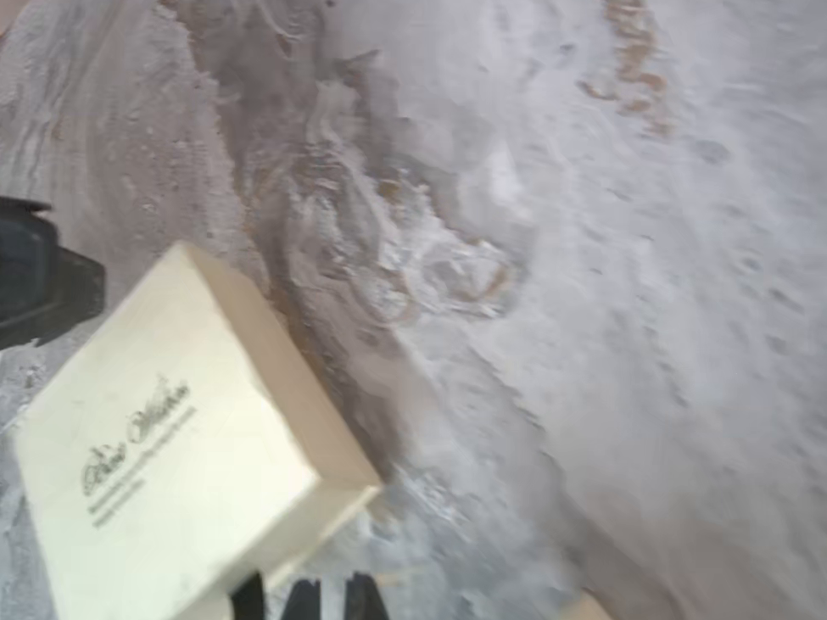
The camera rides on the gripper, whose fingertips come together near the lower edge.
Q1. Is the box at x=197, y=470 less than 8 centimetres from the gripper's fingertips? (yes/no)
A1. Yes

